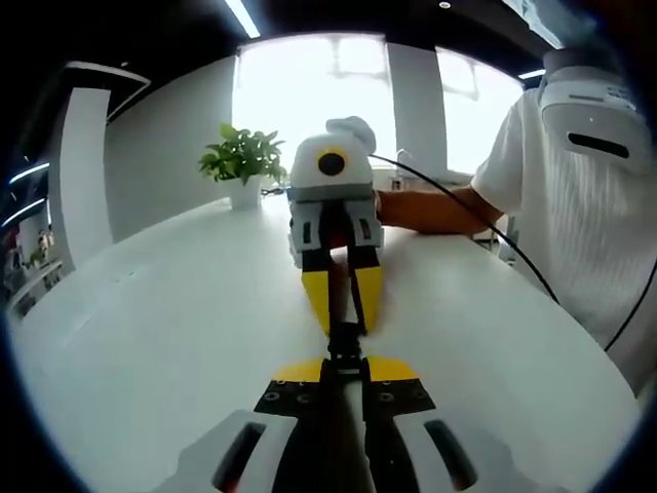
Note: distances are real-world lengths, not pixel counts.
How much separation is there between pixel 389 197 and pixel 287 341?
0.845 feet

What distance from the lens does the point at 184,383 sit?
0.10 m

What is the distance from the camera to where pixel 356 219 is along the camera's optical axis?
0.20 metres

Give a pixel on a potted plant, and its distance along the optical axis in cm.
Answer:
[242,162], 69.2 cm

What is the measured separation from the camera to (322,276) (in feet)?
0.56

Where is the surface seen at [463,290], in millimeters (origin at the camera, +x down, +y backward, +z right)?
(32, -198, 130)

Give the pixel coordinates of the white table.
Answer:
(154,339)

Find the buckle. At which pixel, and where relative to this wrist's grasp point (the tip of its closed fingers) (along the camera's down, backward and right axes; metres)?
[345, 339], offset (0.004, -0.017, 0.007)

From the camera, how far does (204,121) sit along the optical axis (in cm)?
163.6

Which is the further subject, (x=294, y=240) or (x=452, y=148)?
(x=452, y=148)

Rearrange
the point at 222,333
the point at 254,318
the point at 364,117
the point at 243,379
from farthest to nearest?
the point at 364,117, the point at 254,318, the point at 222,333, the point at 243,379

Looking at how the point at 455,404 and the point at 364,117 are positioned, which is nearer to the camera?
the point at 455,404

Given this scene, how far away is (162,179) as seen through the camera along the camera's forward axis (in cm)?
177.7

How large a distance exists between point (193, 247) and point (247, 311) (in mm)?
302

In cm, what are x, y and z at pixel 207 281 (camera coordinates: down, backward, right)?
(2.9, -24.0, -16.6)

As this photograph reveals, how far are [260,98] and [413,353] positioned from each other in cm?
263.3

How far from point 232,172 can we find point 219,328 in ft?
2.21

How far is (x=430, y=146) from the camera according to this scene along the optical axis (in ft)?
6.45

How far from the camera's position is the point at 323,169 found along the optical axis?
17.3 cm

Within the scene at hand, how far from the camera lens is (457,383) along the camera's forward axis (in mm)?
103
